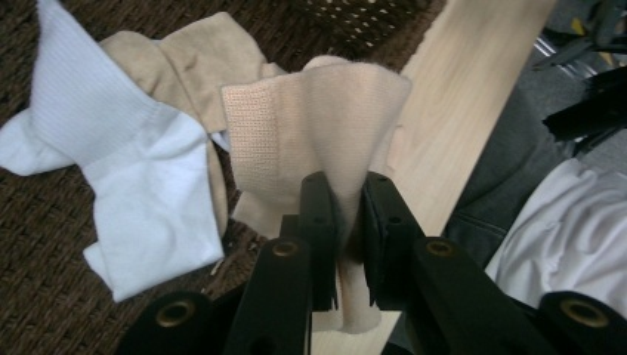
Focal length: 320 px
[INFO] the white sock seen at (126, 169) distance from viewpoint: 227 mm
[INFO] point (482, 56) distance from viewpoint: 343 mm
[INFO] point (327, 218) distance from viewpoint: 81 mm
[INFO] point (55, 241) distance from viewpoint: 228 mm
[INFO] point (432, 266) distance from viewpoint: 66 mm
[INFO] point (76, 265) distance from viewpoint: 231 mm
